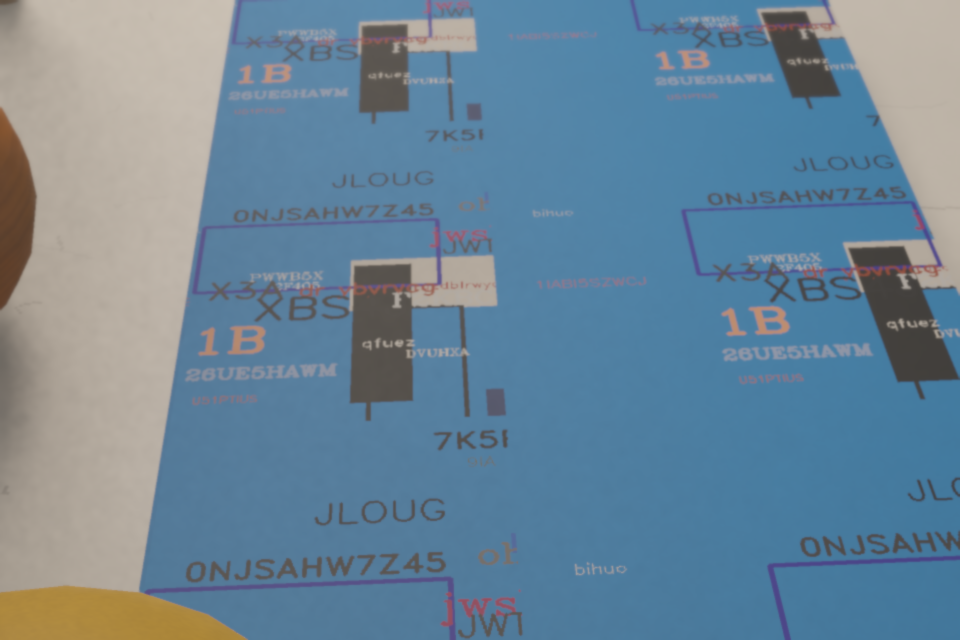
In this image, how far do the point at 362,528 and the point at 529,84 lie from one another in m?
0.13

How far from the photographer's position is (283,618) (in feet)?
0.76

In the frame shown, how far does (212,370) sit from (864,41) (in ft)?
0.64

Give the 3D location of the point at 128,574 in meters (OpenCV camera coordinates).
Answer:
(-0.057, 0.041, 0.260)

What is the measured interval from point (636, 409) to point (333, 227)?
75 mm

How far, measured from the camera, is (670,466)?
25.6 centimetres

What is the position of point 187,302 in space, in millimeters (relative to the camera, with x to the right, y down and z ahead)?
(-53, -3, 292)

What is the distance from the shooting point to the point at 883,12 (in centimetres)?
40.2

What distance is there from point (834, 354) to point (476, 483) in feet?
0.22

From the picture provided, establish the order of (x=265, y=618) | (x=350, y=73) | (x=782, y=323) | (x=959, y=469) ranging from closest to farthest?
(x=265, y=618) → (x=959, y=469) → (x=782, y=323) → (x=350, y=73)

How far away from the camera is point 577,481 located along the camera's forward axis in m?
0.25

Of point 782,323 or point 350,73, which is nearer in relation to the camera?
point 782,323

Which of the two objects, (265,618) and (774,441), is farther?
(774,441)

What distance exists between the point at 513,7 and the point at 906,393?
15.0 centimetres

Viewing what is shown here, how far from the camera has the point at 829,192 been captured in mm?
315

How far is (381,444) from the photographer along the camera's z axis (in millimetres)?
261

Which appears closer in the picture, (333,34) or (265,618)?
(265,618)

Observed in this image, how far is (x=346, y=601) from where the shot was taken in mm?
235

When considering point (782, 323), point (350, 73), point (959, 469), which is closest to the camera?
point (959, 469)

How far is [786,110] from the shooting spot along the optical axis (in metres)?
0.34

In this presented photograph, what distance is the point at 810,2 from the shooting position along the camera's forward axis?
1.231 ft

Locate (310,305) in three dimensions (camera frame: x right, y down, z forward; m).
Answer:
(-0.030, -0.003, 0.289)

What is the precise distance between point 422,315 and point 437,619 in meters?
0.07
